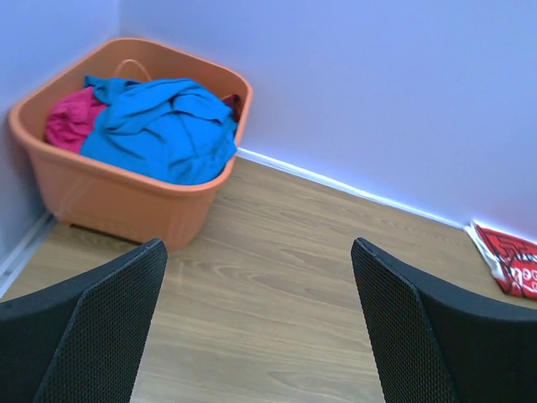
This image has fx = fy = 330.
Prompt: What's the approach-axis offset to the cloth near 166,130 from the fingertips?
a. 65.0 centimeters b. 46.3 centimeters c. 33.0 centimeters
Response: c. 33.0 centimeters

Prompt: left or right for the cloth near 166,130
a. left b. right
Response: a. left

